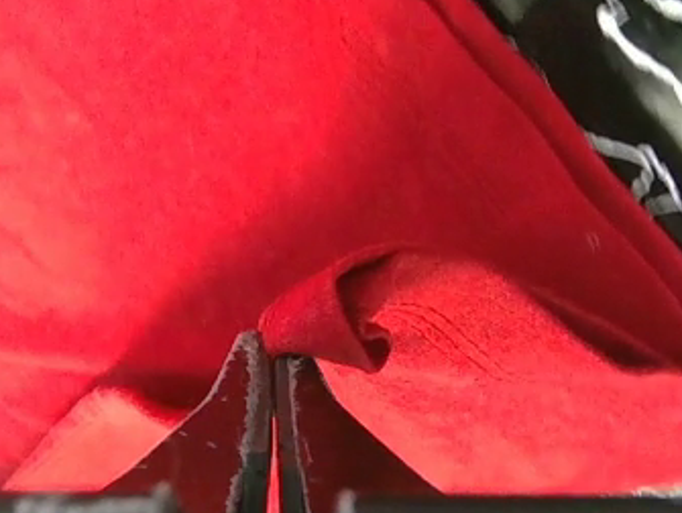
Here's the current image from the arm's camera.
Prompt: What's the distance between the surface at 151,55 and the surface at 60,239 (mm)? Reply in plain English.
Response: About 100 millimeters apart.

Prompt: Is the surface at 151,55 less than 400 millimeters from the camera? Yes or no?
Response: Yes

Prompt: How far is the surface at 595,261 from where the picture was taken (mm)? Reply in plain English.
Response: Somewhere near 173 millimeters.

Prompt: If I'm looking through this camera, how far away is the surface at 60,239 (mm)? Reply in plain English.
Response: 280 millimeters from the camera.

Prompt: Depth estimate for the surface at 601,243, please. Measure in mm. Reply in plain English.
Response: 170 millimeters from the camera.

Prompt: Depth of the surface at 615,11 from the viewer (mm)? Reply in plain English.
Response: 148 millimeters, roughly.

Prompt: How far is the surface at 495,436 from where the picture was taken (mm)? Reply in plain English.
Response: Maybe 202 millimeters.

